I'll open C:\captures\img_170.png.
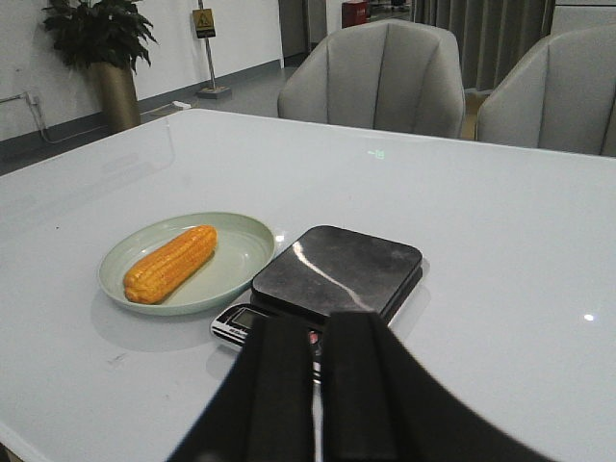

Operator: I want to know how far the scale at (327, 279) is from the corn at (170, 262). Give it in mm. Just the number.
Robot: 171
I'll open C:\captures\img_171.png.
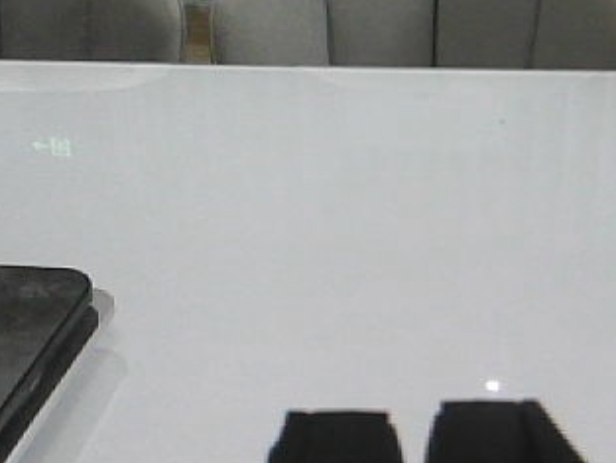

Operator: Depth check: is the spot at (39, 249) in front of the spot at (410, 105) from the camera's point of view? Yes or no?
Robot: yes
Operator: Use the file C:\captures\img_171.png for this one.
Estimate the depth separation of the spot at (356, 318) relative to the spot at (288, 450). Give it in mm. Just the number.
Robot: 387
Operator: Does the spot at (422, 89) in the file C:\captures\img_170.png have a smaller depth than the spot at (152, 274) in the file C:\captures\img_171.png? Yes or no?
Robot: no
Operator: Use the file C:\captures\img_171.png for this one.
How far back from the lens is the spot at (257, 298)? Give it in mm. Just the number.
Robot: 519
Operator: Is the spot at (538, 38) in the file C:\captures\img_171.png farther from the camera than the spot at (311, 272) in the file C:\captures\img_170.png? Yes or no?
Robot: yes
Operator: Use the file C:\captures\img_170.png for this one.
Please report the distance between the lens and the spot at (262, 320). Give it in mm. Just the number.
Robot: 119
